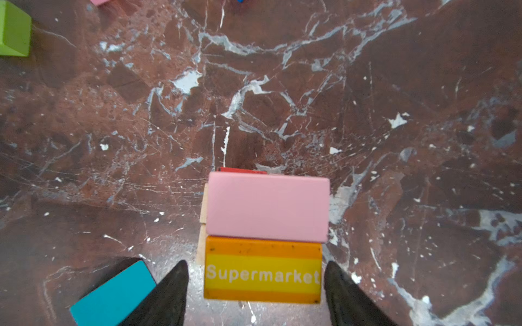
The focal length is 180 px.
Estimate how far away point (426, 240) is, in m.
0.132
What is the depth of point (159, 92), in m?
0.139
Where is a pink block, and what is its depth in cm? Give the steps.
Pixel: (261, 206)
Edges: (207, 203), (328, 210)
Size in pixels = √((328 - 207)² + (210 - 203)²) = 121 px
Physical size ≈ 6.0 cm
Distance from the camera = focal length · physical size / size in pixels = 180 · 6.0 / 121 = 8.9 cm
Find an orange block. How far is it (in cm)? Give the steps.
Pixel: (270, 270)
Edges: (205, 267), (321, 274)
Size in pixels = √((321 - 205)² + (274 - 267)²) = 116 px
Physical size ≈ 5.7 cm
Distance from the camera = focal length · physical size / size in pixels = 180 · 5.7 / 116 = 8.8 cm
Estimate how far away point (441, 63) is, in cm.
13.4
